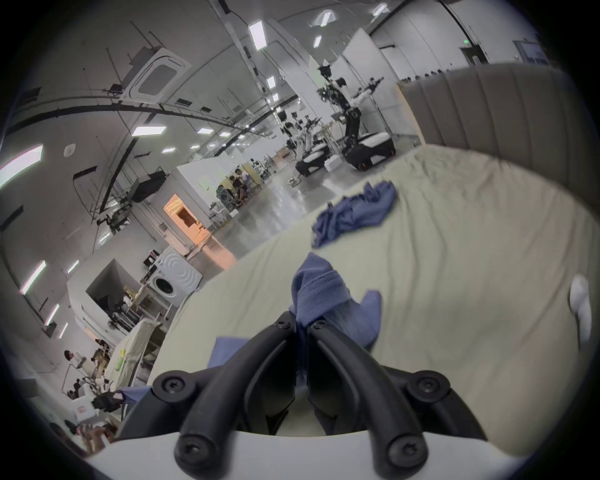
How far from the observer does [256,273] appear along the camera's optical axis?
0.764 metres

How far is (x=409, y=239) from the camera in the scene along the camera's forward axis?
402 mm

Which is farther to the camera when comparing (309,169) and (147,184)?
(147,184)

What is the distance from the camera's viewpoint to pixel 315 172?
364.2 centimetres

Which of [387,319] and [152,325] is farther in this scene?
[152,325]

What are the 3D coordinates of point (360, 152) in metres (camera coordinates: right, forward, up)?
(0.763, 1.999, 1.121)

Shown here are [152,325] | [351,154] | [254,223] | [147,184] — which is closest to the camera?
[152,325]

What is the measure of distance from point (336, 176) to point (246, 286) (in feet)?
7.892

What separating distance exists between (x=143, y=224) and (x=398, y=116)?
8850mm

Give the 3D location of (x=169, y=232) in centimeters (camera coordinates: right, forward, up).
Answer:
(-556.5, 630.7, 36.1)

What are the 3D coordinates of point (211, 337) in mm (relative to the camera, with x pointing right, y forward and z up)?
(-344, 574, -379)

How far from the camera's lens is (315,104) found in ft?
14.953

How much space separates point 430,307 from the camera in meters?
0.254

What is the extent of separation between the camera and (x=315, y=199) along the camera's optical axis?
8.095ft

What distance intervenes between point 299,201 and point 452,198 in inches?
99.60

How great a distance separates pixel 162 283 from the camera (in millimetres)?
2336

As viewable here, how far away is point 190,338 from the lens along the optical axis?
661 millimetres

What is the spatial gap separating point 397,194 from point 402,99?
60.9 centimetres

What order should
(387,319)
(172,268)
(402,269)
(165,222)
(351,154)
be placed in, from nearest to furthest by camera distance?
(387,319) → (402,269) → (351,154) → (172,268) → (165,222)

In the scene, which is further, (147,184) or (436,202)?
(147,184)

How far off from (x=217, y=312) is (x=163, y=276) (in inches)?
92.40

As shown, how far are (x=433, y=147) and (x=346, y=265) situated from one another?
787 millimetres

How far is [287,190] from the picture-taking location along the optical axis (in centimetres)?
398.7
